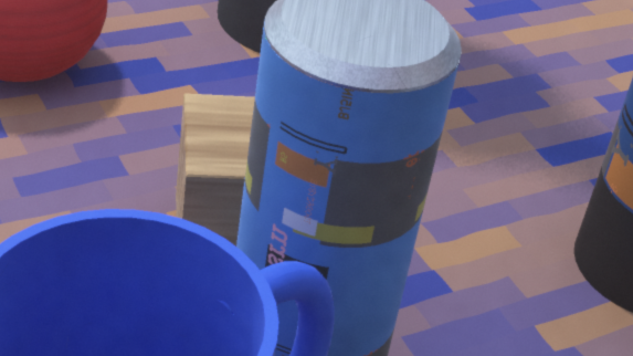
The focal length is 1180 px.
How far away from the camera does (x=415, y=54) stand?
0.985 ft

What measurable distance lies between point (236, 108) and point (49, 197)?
82 millimetres

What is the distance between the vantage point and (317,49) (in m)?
0.296

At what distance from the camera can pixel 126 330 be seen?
309mm

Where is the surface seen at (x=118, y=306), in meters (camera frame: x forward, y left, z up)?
(0.303, 0.051, -0.033)

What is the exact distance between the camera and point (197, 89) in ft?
1.681

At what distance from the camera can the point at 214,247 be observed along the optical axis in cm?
28.3

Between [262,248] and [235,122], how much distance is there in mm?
89

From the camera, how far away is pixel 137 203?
44.7cm

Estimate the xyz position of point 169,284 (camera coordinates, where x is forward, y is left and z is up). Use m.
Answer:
(0.297, 0.037, -0.027)

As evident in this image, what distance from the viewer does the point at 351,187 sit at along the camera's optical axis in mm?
311

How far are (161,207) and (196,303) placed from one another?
0.506 feet

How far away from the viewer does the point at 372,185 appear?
0.312 meters
